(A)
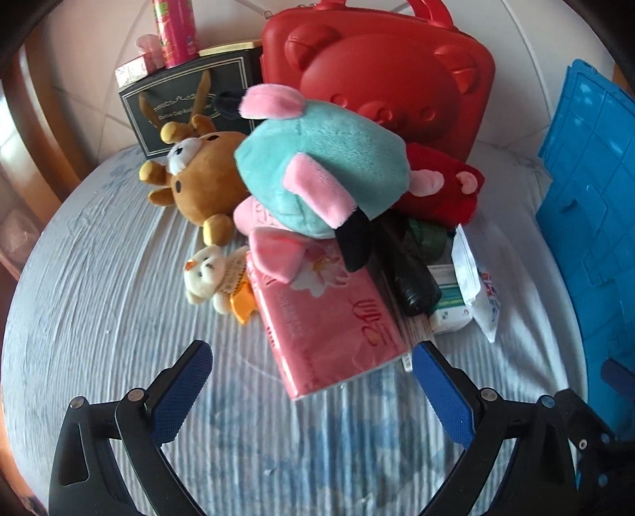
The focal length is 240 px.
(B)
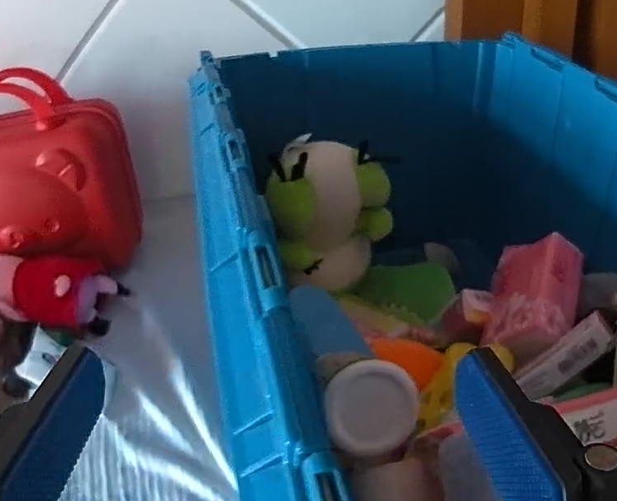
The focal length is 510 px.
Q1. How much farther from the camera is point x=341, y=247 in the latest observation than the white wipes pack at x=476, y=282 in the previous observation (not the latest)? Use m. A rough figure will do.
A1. 0.42 m.

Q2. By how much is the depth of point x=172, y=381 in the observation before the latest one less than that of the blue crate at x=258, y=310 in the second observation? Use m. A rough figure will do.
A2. 0.12 m.

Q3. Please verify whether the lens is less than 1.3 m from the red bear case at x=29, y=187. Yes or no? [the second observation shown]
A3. Yes.

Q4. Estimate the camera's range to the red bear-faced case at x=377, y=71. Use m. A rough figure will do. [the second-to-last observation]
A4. 0.19 m.

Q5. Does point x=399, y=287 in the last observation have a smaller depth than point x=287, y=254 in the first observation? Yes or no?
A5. No.

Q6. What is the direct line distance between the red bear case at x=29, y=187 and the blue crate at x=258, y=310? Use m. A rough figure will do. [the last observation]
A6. 0.49 m.

